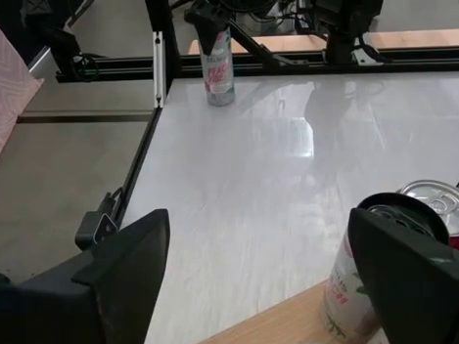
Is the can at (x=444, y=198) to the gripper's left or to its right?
Right

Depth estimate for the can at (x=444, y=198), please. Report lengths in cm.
24.9 cm

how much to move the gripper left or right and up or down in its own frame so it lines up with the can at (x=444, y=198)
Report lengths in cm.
Right: 15.8 cm and down: 4.8 cm

